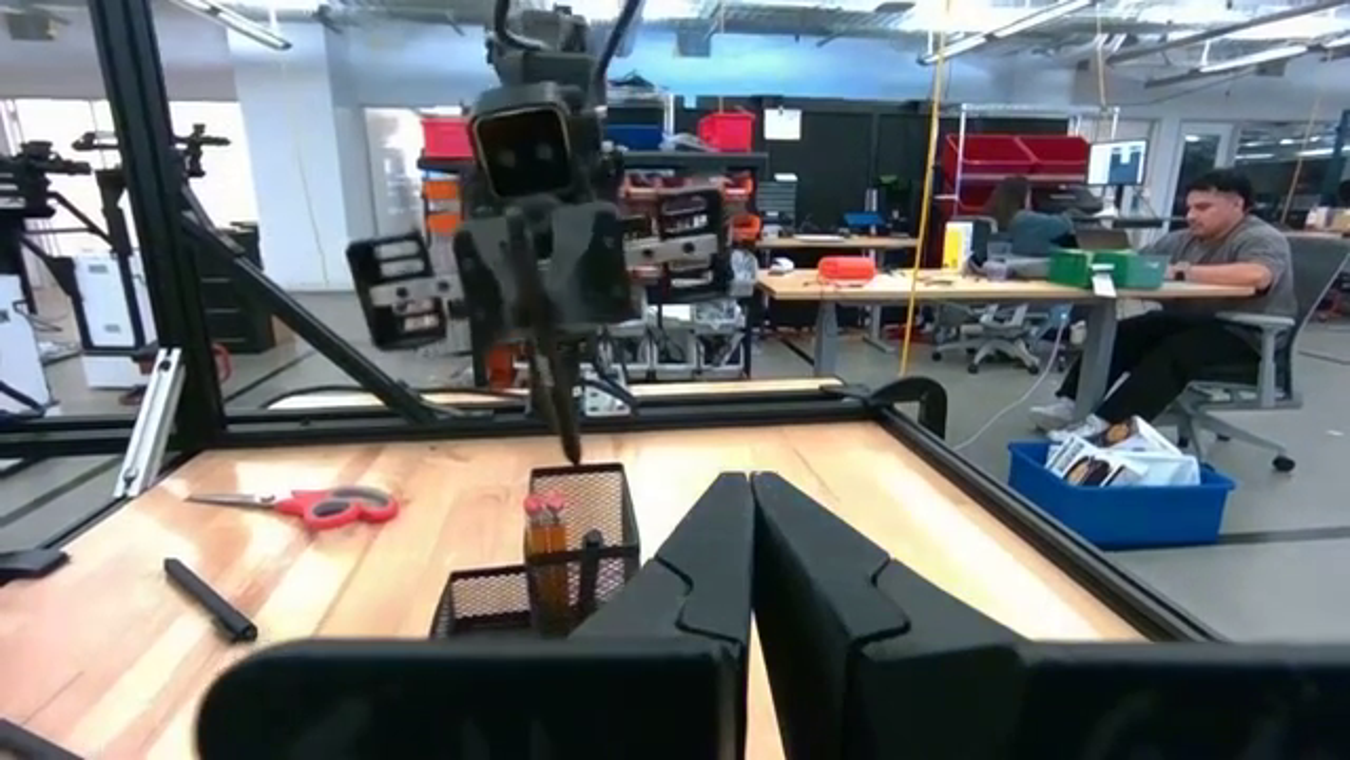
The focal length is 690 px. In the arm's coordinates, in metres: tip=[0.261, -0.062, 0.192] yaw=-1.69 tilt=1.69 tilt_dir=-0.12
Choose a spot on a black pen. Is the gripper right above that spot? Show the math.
Black pen: pixel (237, 625)
Where the gripper would land: below the picture
Gap right in the picture ≈ -0.272 m
Gap up in the picture ≈ 0.254 m
Picture right, in the arm's axes = (cos(yaw), sin(yaw)) = (cos(-1.69), sin(-1.69)) = (-0.119, -0.993)
Picture up, in the arm's axes = (-sin(yaw), cos(yaw)) = (0.993, -0.119)
Move = gap right × picture right + gap up × picture up = -0.272 × (-0.119, -0.993) + 0.254 × (0.993, -0.119) = (0.285, 0.240) m
Goal = tip + move = (0.261, -0.062) + (0.285, 0.240) = (0.546, 0.178) m
Distance to move = √(0.285² + 0.240²) = 0.373 m
Lined up (within 0.02 m)? 0.373 ≥ 0.02, so no
